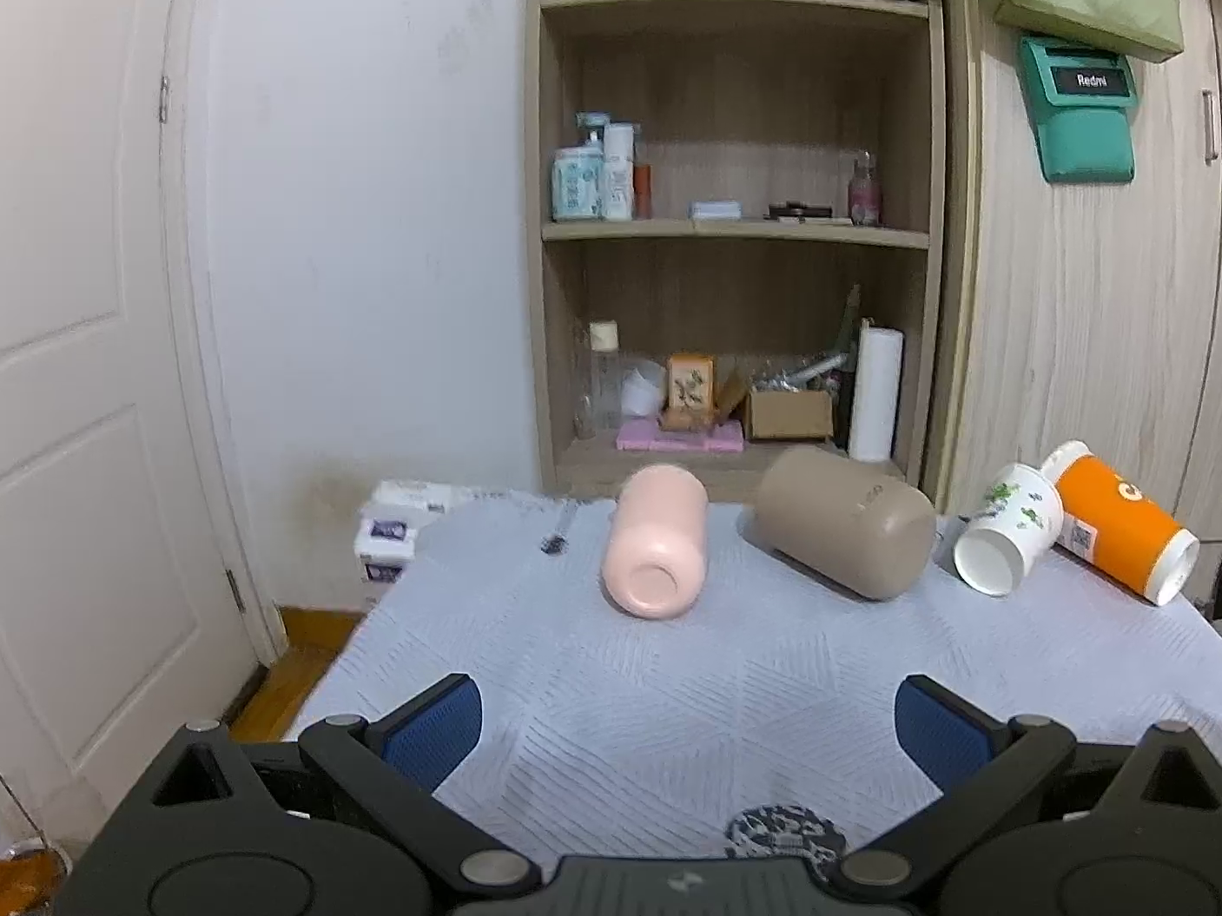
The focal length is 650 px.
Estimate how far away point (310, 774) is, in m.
0.08
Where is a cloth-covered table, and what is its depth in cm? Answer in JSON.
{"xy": [761, 688], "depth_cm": 32.9}
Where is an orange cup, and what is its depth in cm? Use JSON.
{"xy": [1121, 532], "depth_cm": 39.8}
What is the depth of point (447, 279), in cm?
105.2
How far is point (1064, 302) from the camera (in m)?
0.63
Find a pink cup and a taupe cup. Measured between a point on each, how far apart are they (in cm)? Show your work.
Pink cup: pixel (657, 543), depth ≈ 36.2 cm
Taupe cup: pixel (848, 523), depth ≈ 38.0 cm
Gap in the image plane ≈ 11.4 cm
Depth gap = 38.0 − 36.2 = 1.8 cm
Total distance = √(gap in the image plane² + depth gap²) = √(11.4² + 1.8²) = 11.5 cm
